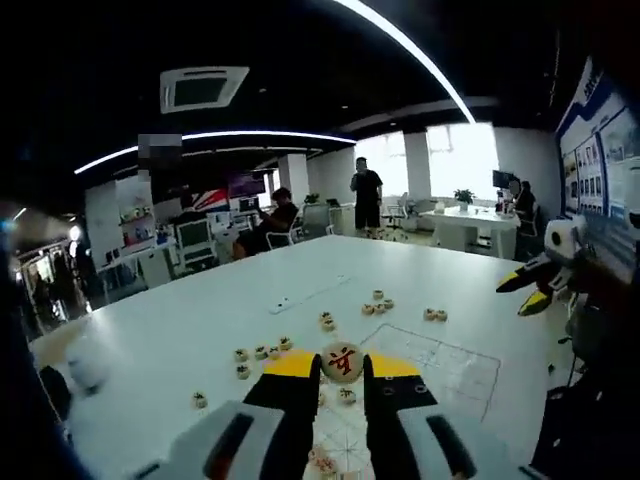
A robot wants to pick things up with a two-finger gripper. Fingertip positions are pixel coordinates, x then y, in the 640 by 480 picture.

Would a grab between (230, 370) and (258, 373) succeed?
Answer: Yes

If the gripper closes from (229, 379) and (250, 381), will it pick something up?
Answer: No

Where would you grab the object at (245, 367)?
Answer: [[233, 371], [254, 374]]

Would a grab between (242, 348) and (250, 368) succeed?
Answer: No

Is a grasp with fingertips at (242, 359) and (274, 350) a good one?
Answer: No

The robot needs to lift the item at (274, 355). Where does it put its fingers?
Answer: [[273, 365], [275, 338]]

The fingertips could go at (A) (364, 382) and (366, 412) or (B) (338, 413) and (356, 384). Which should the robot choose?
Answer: B

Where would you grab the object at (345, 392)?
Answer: [[340, 408], [352, 388]]

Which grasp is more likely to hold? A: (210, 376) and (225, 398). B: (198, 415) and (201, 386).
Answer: B

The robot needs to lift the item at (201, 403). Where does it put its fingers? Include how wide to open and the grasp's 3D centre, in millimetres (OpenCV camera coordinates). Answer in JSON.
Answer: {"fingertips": [[190, 407], [210, 393]], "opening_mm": 44, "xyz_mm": [-206, 217, 218]}

